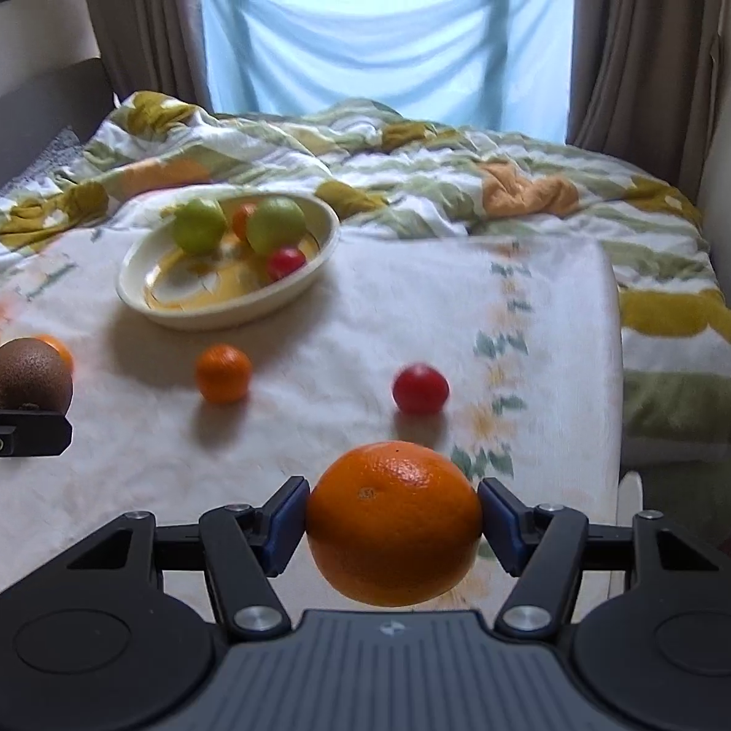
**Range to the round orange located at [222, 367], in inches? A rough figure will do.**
10

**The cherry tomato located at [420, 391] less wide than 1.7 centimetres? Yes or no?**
no

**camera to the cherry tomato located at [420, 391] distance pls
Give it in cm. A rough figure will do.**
26

